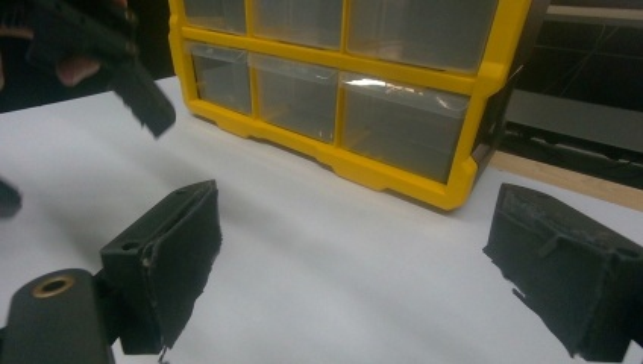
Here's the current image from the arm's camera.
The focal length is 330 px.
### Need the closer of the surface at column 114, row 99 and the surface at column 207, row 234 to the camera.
Going with the surface at column 207, row 234.

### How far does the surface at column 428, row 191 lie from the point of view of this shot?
Approximately 290 millimeters.

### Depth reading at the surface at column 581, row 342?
62 millimeters.

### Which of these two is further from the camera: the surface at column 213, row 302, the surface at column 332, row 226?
The surface at column 332, row 226 is more distant.

